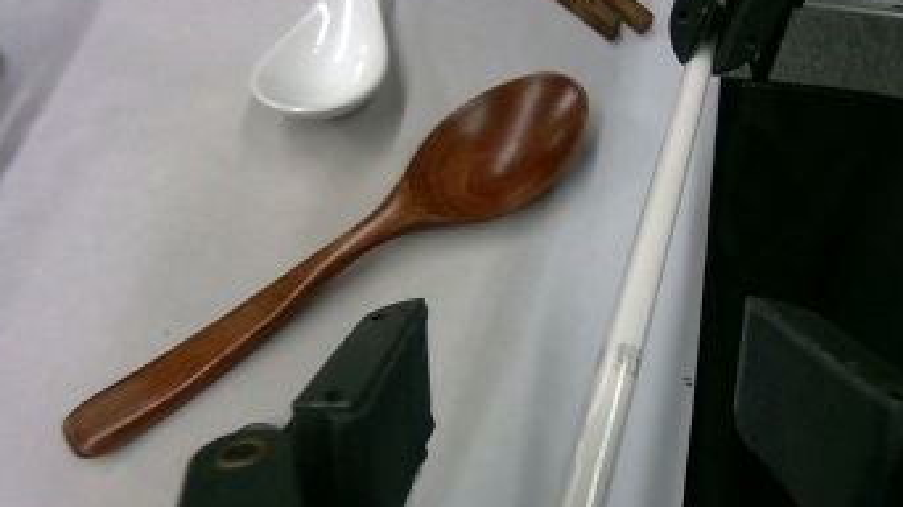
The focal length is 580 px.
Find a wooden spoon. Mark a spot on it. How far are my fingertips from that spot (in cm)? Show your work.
Where the fingertips would meet: at (587, 337), depth ≈ 11.4 cm
Wooden spoon: at (495, 151), depth ≈ 17.9 cm
Ahead = object depth - fingertip depth = 17.9 - 11.4 = 6.5 cm
Right of the fingertips ≈ -2.3 cm
Down from the fingertips ≈ -5.3 cm
Distance = √(ahead² + right² + down²) = √(6.5² + (-2.3)² + (-5.3)²) = 8.7 cm
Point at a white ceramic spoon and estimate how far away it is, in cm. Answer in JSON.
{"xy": [323, 67], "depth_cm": 19.4}
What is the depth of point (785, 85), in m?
0.367
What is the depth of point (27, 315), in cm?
17.6
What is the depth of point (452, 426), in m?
0.167
